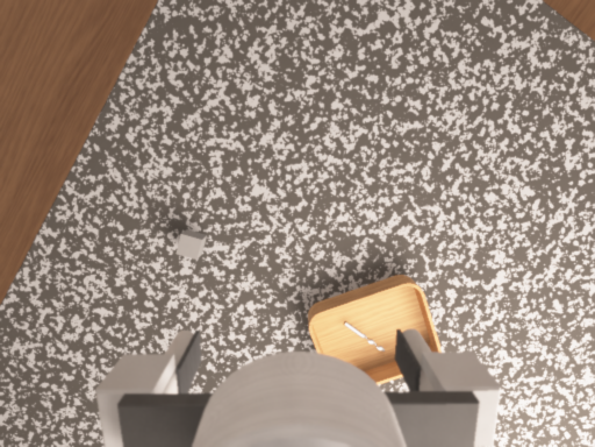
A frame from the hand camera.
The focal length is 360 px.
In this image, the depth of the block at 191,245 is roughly 15.9 in.
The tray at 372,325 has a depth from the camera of 17.6 in.
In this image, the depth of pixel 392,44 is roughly 15.3 in.
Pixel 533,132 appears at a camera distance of 16.1 in.
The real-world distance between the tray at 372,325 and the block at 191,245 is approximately 9.5 in.
